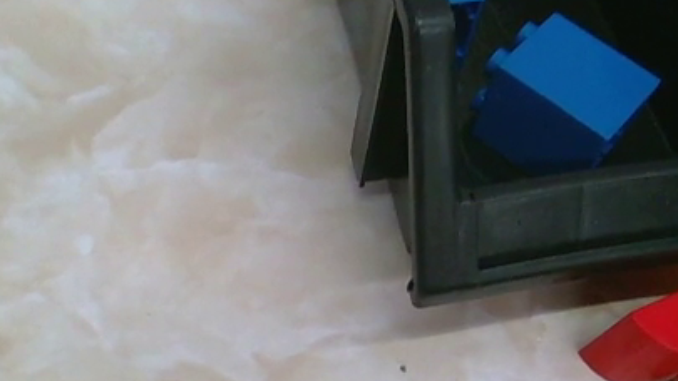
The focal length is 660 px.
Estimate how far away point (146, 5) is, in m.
0.24
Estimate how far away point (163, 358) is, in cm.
18.5
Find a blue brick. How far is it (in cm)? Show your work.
Pixel: (561, 97)
Opposite edges: (515, 161), (596, 39)
Span in pixels = √((596 − 515)² + (161 − 39)²) = 146 px
True span ≈ 4.3 cm
Depth = focal length × true span ÷ span in pixels = 660 × 4.3 ÷ 146 = 19.4 cm
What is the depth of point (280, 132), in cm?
21.9
